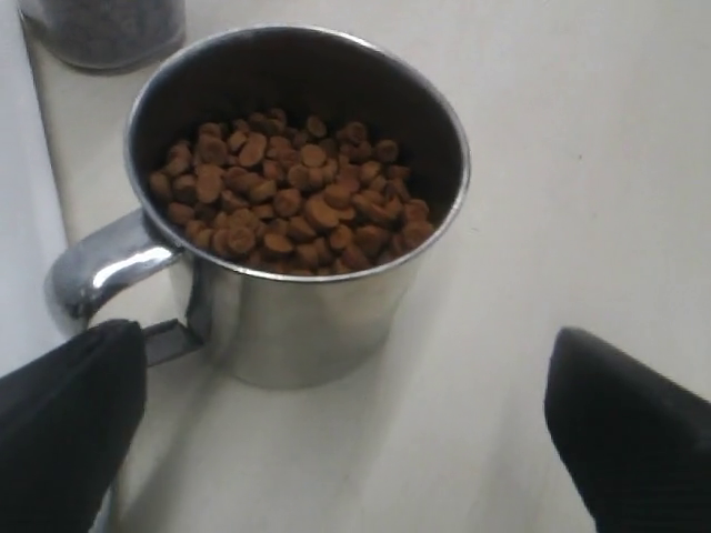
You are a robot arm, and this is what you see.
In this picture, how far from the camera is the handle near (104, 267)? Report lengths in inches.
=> 4.6 in
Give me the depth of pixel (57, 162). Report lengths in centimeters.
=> 21.3 cm
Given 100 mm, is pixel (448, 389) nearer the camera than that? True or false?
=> False
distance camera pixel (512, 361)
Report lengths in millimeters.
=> 115 mm
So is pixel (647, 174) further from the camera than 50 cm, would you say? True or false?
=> False
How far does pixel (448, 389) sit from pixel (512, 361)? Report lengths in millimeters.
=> 72 mm
